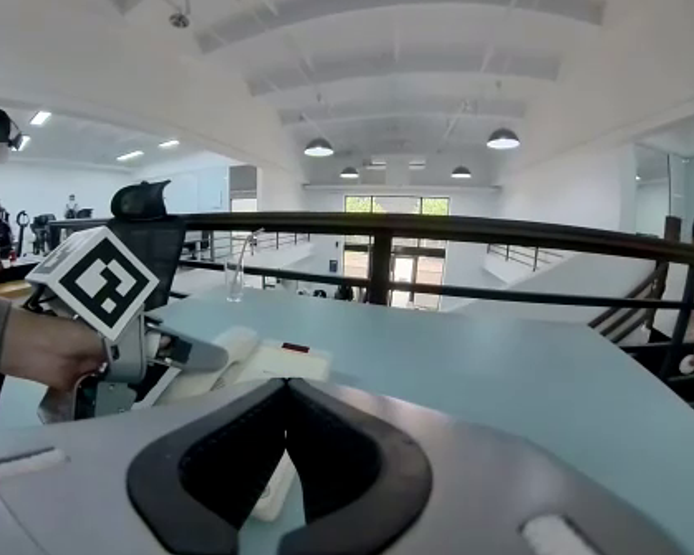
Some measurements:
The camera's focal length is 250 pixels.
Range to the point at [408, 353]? 50.0 centimetres.
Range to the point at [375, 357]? 48.0 centimetres.
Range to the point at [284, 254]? 536.6 centimetres.
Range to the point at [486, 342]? 55.6 centimetres.
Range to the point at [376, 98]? 425.2 centimetres.
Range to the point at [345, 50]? 311.0 centimetres.
